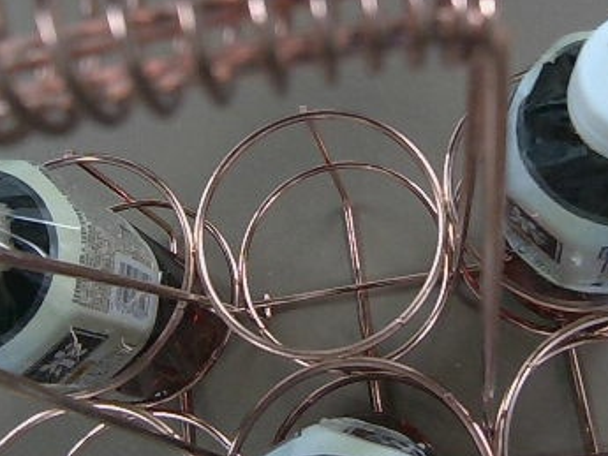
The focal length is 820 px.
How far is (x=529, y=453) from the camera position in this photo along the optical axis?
355 mm

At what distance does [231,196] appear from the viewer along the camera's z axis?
0.41 metres

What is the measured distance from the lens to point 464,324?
0.37 metres

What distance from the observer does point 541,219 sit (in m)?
0.21

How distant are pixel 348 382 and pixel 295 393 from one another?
0.084 feet

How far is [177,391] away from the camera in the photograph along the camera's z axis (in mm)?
364

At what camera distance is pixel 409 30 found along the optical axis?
78mm

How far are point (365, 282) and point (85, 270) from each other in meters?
0.18

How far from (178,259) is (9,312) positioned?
12.6 centimetres

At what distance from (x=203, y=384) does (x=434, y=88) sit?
7.16 inches

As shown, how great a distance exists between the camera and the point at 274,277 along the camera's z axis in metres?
0.40

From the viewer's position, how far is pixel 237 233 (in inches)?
16.04

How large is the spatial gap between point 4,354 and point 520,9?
1.002 ft

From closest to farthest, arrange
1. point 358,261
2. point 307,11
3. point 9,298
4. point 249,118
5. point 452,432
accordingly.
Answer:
1. point 307,11
2. point 9,298
3. point 452,432
4. point 358,261
5. point 249,118

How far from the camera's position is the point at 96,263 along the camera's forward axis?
23.4 centimetres

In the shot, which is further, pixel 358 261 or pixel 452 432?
pixel 358 261

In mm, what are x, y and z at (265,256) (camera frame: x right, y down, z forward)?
(-19, 13, 401)

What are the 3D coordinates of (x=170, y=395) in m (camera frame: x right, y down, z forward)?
(-0.057, 0.072, 0.365)

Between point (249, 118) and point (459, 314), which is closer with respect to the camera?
point (459, 314)

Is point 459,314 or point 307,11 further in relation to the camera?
point 459,314

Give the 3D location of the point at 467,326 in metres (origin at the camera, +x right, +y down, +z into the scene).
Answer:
(0.075, 0.045, 0.373)

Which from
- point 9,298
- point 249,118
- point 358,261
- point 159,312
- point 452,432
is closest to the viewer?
point 9,298

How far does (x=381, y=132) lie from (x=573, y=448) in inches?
6.67
